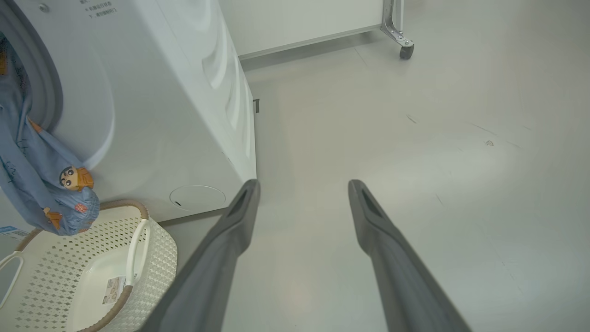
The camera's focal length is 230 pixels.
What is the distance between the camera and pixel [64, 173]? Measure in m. 0.350 meters.
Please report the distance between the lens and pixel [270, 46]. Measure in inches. 37.5 inches.
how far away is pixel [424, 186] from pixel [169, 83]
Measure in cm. 54.5 centimeters.
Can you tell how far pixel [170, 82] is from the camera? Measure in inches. 11.5 inches.
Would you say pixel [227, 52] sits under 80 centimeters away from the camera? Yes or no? Yes.
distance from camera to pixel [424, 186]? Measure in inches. 20.7 inches.
